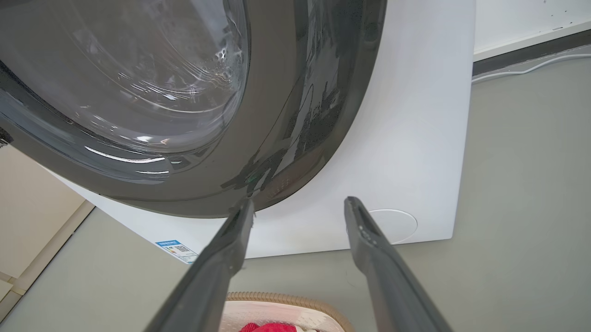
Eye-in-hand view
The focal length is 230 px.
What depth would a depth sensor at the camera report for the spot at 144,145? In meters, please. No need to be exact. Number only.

0.29

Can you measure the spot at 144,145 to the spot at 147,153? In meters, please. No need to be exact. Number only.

0.01

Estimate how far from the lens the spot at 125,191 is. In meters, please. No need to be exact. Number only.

0.31

